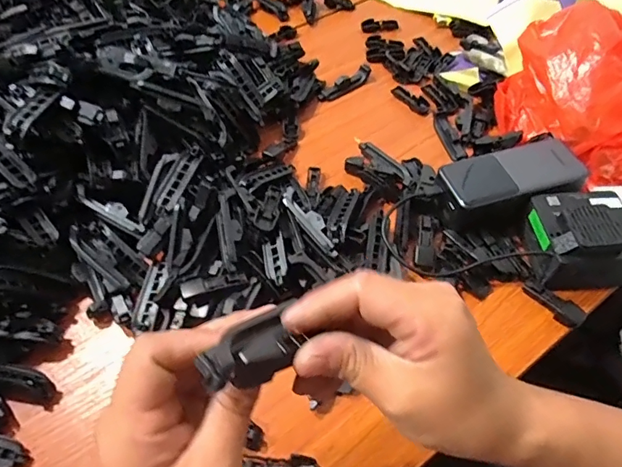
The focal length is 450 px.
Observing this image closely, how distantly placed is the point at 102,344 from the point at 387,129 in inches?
13.99

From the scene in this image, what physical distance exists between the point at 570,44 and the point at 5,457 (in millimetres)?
574

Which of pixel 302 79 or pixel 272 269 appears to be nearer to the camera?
pixel 272 269

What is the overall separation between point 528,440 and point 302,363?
0.11 m

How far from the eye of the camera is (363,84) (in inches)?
21.67

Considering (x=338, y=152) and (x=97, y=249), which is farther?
(x=338, y=152)

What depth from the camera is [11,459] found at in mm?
307

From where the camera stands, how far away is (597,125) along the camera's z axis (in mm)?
413

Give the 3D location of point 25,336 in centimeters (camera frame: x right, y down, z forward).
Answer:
(-21.5, 7.8, 34.9)

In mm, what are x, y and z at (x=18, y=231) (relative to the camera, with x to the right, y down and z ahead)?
(-229, -1, 363)

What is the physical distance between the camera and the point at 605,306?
59.3 centimetres

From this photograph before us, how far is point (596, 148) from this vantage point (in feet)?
1.38

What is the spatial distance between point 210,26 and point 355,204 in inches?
12.19

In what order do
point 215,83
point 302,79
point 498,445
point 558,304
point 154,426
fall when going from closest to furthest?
point 154,426
point 498,445
point 558,304
point 215,83
point 302,79

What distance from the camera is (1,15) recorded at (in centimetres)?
57.5

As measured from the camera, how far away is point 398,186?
1.463 ft

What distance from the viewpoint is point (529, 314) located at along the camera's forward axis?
37.4cm

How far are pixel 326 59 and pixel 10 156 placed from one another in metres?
0.37

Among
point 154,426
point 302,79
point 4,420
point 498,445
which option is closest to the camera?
point 154,426

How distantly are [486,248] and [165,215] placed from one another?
0.907 feet

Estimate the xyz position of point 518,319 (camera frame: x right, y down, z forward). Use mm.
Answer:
(172, 71, 371)

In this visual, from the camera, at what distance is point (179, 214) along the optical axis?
1.246 feet
